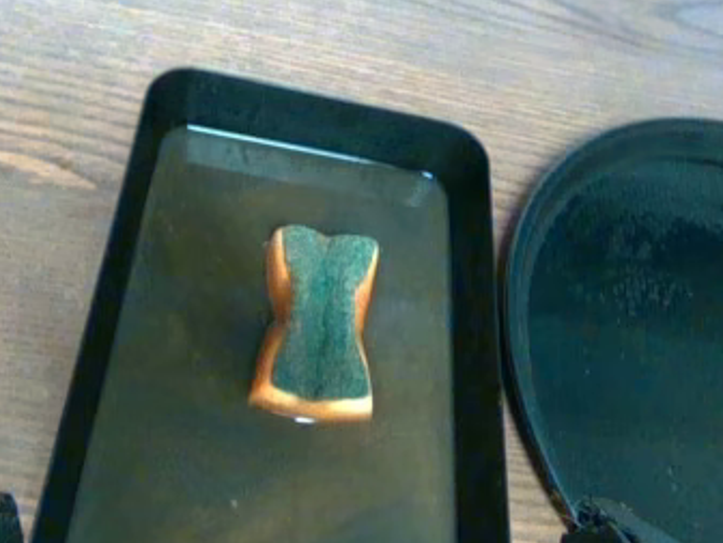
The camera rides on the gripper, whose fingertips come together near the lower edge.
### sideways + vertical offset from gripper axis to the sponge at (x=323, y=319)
Move the gripper 1.3 centimetres right and 8.7 centimetres down.

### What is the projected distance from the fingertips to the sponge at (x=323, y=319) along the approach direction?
I'd say 21.7 centimetres.

